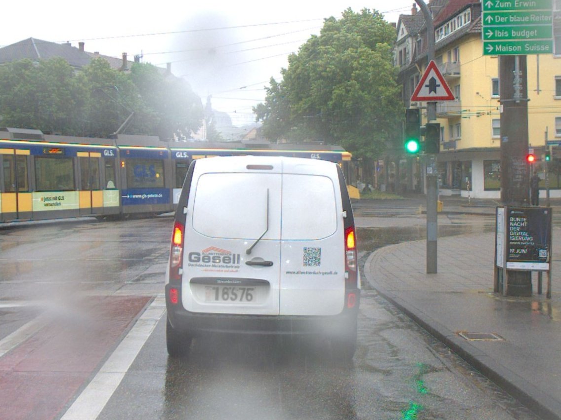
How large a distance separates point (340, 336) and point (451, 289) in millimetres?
5420

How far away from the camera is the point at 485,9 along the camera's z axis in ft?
37.2

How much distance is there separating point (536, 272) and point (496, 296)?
833 millimetres

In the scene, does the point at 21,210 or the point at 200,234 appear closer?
the point at 200,234

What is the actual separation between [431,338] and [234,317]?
2.55 metres

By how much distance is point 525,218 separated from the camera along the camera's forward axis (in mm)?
11642

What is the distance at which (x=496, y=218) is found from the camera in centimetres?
1183

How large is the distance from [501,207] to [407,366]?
6.02 metres

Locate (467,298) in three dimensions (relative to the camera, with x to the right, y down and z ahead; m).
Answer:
(2.63, 1.18, 11.29)

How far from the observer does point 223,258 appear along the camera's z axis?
6.89 m

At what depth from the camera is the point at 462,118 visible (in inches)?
468

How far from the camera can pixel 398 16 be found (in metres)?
11.9

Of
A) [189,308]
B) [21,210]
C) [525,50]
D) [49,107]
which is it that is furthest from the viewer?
[49,107]

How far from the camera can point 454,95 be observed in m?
14.7

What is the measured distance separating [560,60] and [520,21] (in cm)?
81

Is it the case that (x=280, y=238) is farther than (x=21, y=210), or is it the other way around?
(x=21, y=210)

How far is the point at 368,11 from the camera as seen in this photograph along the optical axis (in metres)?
12.0

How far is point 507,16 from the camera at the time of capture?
11431 millimetres

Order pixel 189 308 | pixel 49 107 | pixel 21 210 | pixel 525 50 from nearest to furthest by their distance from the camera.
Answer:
pixel 189 308, pixel 525 50, pixel 21 210, pixel 49 107

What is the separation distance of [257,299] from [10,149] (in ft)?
74.6

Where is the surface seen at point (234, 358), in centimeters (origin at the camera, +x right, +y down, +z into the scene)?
(-39, 119, 676)

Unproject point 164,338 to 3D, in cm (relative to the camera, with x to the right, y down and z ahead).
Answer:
(-106, 112, 731)

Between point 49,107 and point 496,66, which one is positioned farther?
point 49,107
